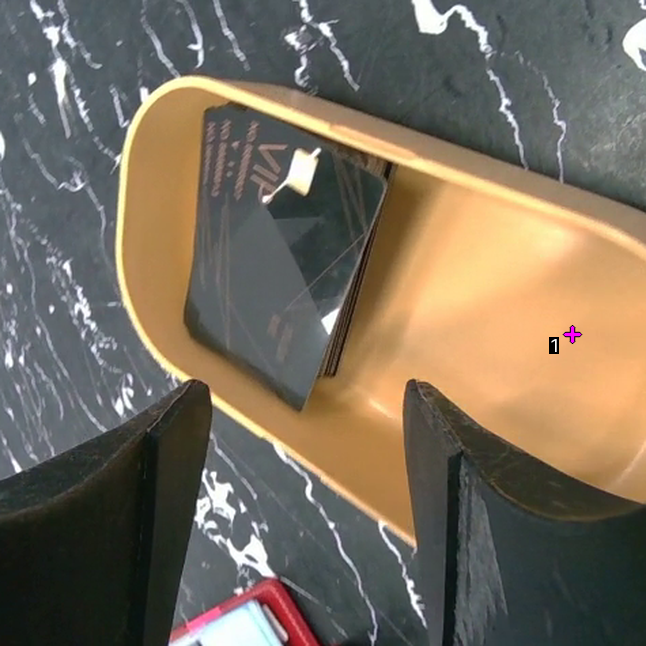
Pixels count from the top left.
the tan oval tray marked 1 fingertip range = 0.078 m
